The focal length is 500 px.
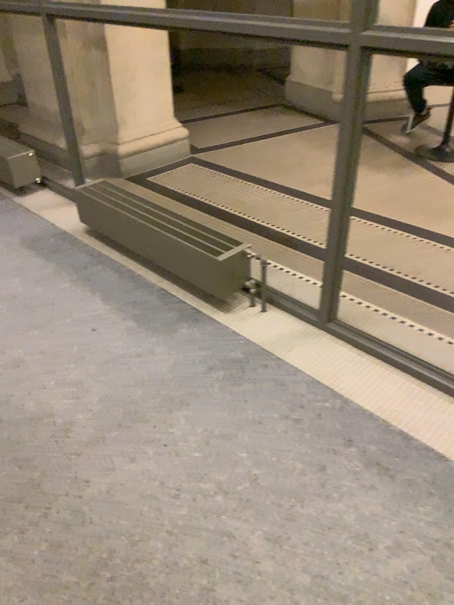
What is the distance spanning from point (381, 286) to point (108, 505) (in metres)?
1.62

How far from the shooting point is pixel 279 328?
7.25ft

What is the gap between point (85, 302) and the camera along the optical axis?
240cm

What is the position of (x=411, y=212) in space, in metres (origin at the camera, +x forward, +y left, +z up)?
(3.20, -1.19, 0.53)

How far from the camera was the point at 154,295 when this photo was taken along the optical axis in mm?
2441

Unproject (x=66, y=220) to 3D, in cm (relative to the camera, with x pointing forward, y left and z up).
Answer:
(318, 101, 48)

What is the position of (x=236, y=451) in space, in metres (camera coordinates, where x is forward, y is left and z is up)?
(1.66, -0.03, -0.52)

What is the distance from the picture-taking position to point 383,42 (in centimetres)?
149

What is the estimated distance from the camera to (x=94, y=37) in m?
3.54

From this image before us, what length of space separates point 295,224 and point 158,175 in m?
1.28

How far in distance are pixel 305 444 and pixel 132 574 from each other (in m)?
0.67

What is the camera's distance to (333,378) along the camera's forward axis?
6.38 ft

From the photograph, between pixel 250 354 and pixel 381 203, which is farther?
pixel 381 203

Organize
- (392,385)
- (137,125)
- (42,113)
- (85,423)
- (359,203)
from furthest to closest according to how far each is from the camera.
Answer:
(42,113) > (137,125) > (359,203) > (392,385) > (85,423)

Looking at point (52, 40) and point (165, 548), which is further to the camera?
point (52, 40)

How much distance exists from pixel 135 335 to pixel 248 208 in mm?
1466

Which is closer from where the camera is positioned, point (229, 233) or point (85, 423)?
point (85, 423)

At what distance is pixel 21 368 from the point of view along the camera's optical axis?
2014mm

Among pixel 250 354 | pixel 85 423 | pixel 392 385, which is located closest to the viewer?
pixel 85 423

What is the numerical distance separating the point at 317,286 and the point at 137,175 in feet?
6.28

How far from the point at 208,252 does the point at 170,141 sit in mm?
2203

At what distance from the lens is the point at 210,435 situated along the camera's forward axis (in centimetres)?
172

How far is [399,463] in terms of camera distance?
161 cm
